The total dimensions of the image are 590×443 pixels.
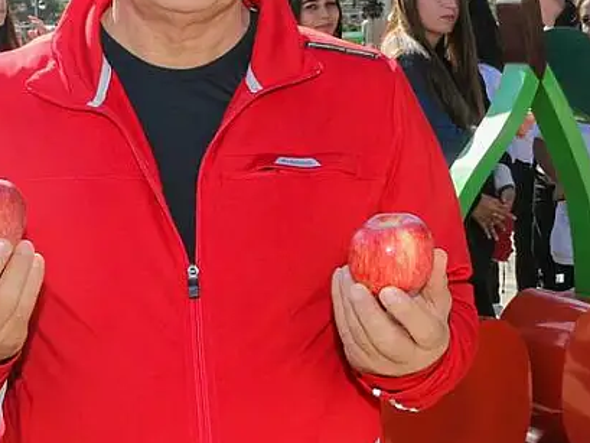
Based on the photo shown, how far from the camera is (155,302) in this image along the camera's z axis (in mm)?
2237

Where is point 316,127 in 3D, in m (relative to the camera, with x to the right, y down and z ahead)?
(0.03, -0.14, 2.35)

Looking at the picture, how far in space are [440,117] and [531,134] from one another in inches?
60.4

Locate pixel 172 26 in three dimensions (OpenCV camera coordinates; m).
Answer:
(-0.19, -0.30, 2.41)

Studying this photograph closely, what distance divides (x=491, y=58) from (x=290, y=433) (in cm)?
545

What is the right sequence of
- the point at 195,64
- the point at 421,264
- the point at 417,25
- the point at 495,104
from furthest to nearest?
the point at 417,25, the point at 495,104, the point at 195,64, the point at 421,264

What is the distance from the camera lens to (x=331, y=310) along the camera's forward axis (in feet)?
7.65

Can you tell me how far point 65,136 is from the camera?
2.28m

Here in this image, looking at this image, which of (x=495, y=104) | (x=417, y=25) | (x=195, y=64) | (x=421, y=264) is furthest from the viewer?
(x=417, y=25)

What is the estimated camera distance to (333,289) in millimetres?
2116

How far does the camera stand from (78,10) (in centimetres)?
248

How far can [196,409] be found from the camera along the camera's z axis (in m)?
2.23

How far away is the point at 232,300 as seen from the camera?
2.25 metres

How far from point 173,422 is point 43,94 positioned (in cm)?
52

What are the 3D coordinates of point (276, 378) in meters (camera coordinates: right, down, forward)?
(-0.03, 0.23, 2.26)

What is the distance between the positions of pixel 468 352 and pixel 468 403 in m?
2.91

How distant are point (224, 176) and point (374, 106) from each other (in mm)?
290

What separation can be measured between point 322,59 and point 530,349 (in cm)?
341

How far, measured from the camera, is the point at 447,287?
2.21 m

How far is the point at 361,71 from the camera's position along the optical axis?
244 cm

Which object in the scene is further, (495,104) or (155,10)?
(495,104)

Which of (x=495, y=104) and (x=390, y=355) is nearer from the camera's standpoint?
(x=390, y=355)

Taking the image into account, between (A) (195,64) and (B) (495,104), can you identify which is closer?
(A) (195,64)
